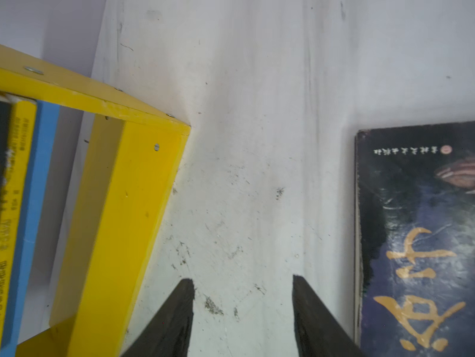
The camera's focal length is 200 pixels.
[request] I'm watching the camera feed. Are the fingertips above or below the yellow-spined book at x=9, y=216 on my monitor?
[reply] Below
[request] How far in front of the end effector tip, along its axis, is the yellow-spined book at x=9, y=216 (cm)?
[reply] 5.1cm
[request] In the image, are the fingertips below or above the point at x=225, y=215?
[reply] Below
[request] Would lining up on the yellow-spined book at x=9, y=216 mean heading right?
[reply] No
